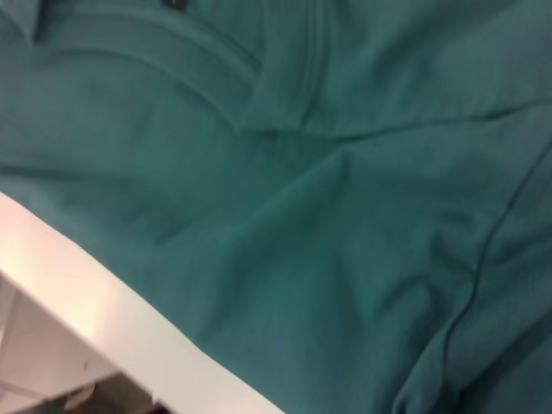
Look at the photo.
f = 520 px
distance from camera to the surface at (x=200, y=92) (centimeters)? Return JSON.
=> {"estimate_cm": 28.2}
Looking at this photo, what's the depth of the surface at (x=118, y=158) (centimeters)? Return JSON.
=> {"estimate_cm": 30.6}
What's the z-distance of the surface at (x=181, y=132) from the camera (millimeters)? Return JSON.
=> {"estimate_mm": 290}
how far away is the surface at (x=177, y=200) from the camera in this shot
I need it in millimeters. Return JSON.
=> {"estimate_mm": 290}
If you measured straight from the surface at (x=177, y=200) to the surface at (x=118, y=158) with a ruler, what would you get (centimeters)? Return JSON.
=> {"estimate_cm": 4.8}
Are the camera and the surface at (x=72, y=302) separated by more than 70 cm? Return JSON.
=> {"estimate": false}
